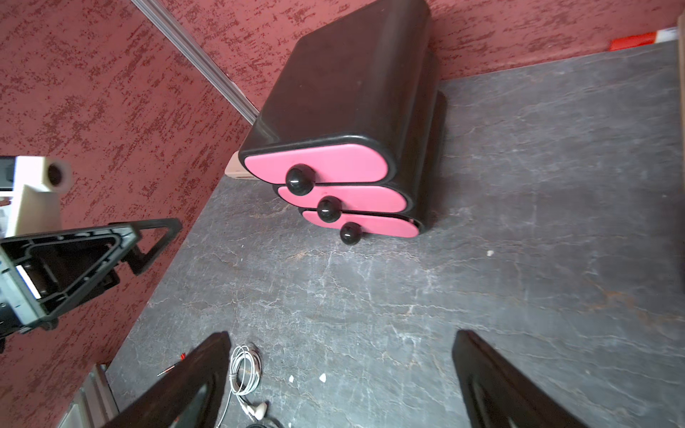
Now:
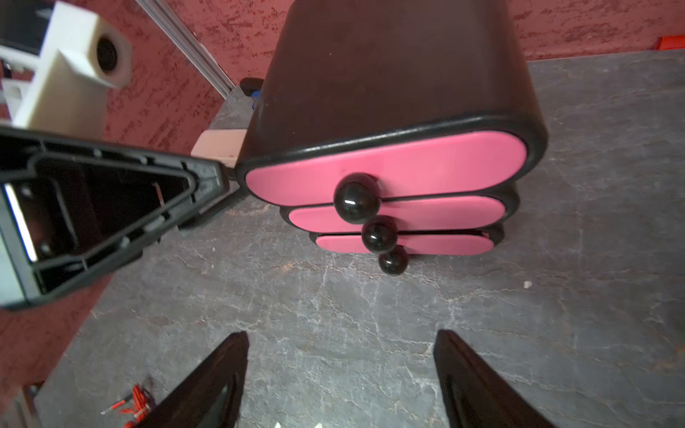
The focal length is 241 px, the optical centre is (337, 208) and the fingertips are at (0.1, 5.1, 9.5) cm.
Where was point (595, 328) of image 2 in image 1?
[543, 283]
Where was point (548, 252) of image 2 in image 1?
[508, 226]
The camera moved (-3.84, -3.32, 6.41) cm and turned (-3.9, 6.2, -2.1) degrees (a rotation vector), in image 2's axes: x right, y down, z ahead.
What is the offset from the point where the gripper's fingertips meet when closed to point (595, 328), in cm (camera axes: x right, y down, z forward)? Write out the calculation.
In image 1: (543, 283)
Lens distortion: small
With the camera's turn undone = (543, 283) rotated by (3.9, -6.2, 2.1) degrees = (496, 267)
Parallax in x = 496 − 595 = -99 px
Pixels from centre = 496 − 337 = 159 px
Depth = (focal length × move right − pixels from centre × move ahead) / parallax = (241 × (-3.84) − 159 × 6.41) / (-99) = (-925.44 − 1019.19) / (-99) = -1944.63 / (-99) = 19.6 cm
Right of the camera ≈ 21.1 cm
Down from the camera ≈ 9.1 cm
From the fingertips = (right, down, depth) − fingertips = (21.1, 9.1, 19.6) − (0.1, 5.1, 9.5) = (21.0, 4.0, 10.1) cm
Would the fingertips close on that exact spot? no
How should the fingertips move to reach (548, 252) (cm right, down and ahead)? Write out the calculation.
In image 1: (508, 226)
Lens distortion: small
With the camera's turn undone = (508, 226) rotated by (3.9, -6.2, 2.1) degrees = (471, 214)
Parallax in x = 471 − 548 = -77 px
Pixels from centre = 471 − 337 = 134 px
Depth = (focal length × move right − pixels from centre × move ahead) / parallax = (241 × (-3.84) − 134 × 6.41) / (-77) = (-925.44 − 858.94) / (-77) = -1784.38 / (-77) = 23.2 cm
Right of the camera ≈ 20.4 cm
Down from the camera ≈ 3.9 cm
From the fingertips = (right, down, depth) − fingertips = (20.4, 3.9, 23.2) − (0.1, 5.1, 9.5) = (20.3, -1.2, 13.7) cm
Would the fingertips close on that exact spot? no
